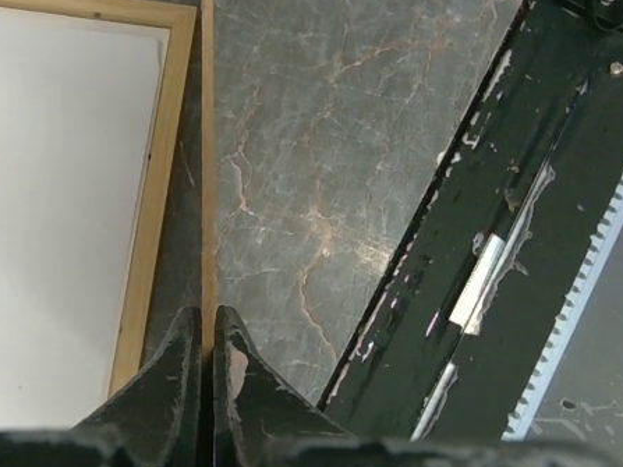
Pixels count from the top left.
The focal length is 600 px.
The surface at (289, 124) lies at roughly four hundred forty-two millimetres from the camera.
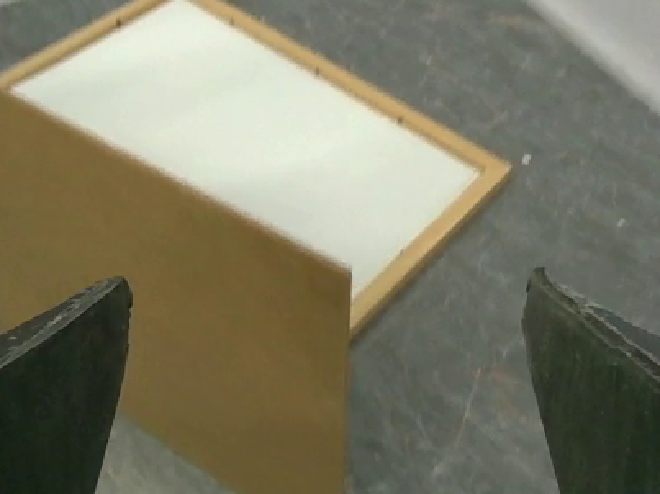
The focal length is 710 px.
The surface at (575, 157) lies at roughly six hundred twenty-seven millimetres from the camera.
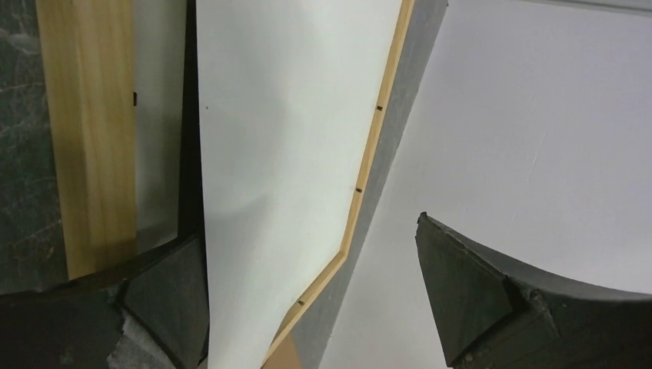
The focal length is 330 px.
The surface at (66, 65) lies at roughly eighty-five millimetres from the camera.
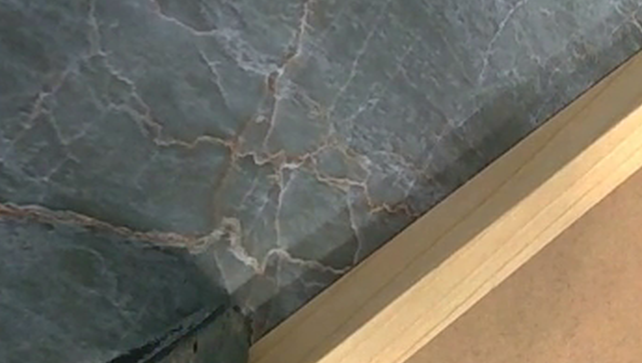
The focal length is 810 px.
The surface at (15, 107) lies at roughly one hundred twenty-six millimetres from the camera.
